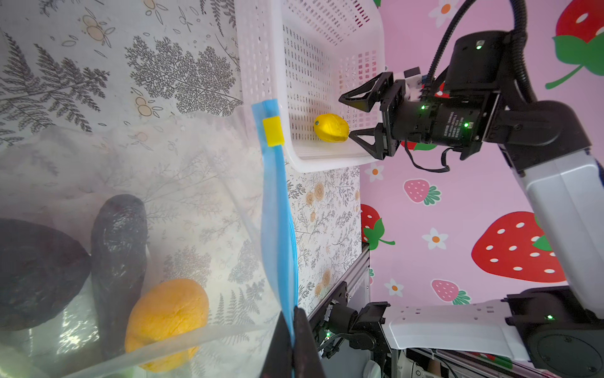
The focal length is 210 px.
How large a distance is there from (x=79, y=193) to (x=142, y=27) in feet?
0.506

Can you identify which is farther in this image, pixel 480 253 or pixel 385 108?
pixel 480 253

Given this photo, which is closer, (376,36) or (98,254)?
(98,254)

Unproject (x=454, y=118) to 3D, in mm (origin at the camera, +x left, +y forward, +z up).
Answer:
(-220, 287, 101)

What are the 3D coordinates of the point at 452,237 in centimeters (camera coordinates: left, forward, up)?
(-45.0, 59.3, -10.2)

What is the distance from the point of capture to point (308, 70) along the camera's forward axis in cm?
40.6

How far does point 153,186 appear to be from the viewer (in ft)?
0.705

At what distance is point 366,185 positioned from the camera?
713 millimetres

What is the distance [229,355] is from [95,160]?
27.9 cm

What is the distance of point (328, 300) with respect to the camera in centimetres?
51.7

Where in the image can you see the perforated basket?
(261, 49)

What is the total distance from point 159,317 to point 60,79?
0.195 m

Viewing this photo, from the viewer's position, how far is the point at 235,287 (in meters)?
0.303

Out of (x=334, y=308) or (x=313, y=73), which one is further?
(x=334, y=308)

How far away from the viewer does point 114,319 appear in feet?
0.632

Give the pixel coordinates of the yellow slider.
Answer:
(272, 131)

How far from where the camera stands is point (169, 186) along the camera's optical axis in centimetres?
22.8

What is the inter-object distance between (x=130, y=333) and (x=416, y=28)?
31.18 inches

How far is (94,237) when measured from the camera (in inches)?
7.11
